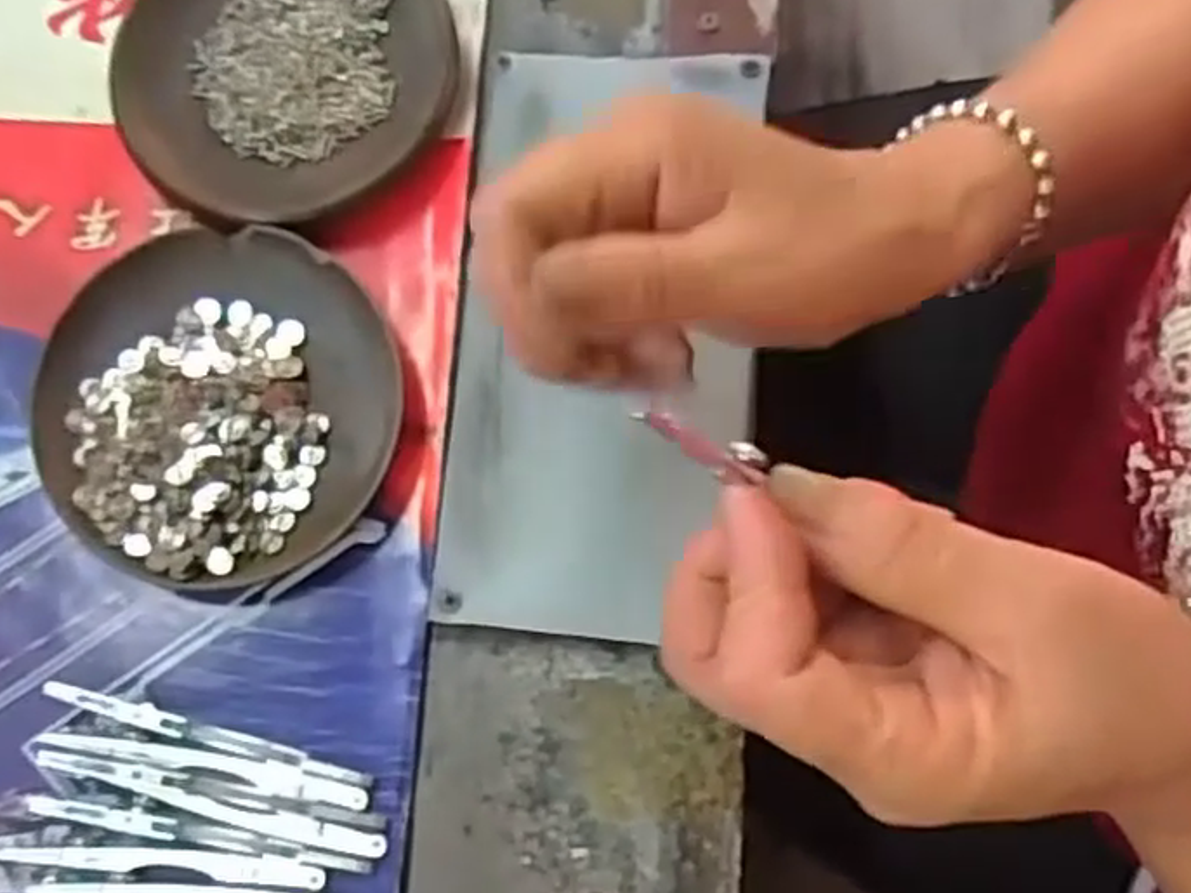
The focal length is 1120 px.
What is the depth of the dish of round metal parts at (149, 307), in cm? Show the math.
Endpoints: (29, 409), (404, 409)
Real size ≈ 12.0 cm
Size in pixels = 404 - 29 = 375 px
Distance = focal length * real size / size in pixels = 1120 * 12.0 / 375 = 35.8 cm
